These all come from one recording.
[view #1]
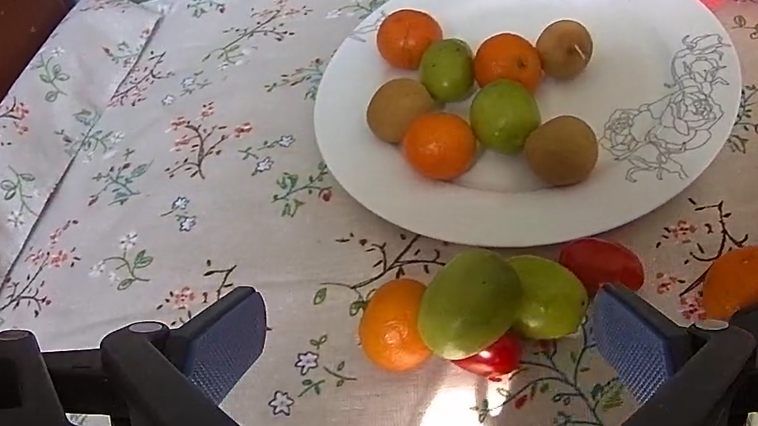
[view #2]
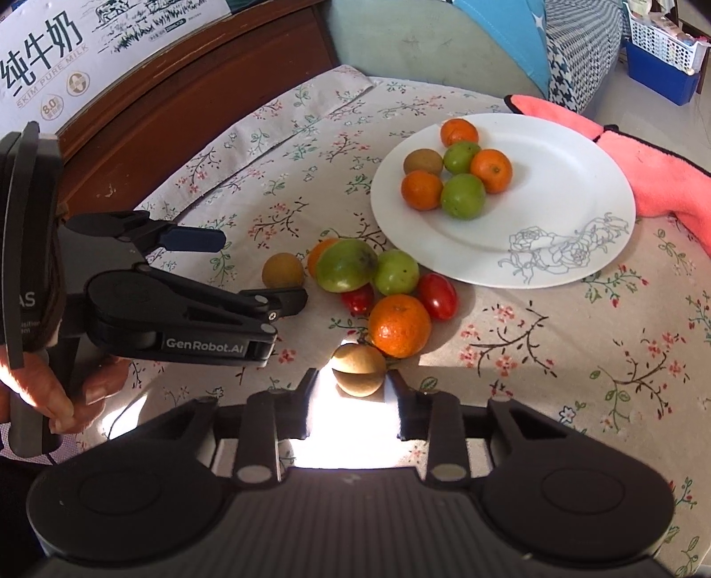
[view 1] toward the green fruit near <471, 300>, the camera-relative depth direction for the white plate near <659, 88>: closer
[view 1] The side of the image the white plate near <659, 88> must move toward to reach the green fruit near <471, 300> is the left.
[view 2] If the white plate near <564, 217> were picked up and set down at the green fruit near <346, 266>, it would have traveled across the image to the left.
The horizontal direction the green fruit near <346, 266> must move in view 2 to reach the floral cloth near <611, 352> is right.
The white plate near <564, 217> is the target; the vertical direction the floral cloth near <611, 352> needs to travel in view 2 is up.
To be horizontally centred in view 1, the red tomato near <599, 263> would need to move left.
